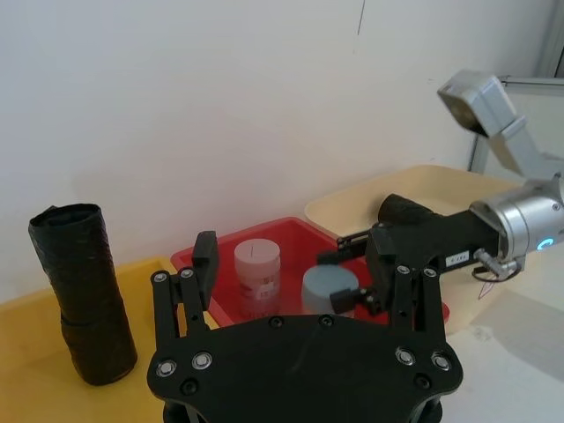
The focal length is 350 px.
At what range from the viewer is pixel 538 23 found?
81.9 cm

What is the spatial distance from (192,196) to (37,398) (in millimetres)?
251

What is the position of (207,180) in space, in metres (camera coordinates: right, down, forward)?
(-0.095, -0.040, 0.450)

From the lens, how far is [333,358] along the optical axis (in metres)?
0.110

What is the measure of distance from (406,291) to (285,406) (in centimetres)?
7.5

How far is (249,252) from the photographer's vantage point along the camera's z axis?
1.241 ft

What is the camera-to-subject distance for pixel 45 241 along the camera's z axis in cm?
23.8

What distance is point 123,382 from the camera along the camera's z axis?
30.7 centimetres

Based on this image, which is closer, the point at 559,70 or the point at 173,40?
the point at 173,40

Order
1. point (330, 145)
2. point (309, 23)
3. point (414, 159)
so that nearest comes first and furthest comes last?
point (309, 23) → point (330, 145) → point (414, 159)

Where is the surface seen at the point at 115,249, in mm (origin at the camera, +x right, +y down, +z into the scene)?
(-191, 44, 398)

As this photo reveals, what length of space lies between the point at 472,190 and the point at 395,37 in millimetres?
303

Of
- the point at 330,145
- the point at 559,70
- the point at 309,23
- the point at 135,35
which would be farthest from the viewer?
the point at 559,70

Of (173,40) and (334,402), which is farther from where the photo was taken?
(173,40)

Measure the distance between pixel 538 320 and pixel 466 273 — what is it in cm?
14.6

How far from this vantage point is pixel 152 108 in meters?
0.378

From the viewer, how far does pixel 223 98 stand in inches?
16.62

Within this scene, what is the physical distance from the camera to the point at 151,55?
356 mm

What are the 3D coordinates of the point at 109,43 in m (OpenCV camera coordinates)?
(-0.164, -0.161, 0.330)

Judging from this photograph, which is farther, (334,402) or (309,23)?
(309,23)

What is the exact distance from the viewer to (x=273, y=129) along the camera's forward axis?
482mm

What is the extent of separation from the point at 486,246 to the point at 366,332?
9.22 inches

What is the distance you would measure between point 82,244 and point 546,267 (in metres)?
0.637
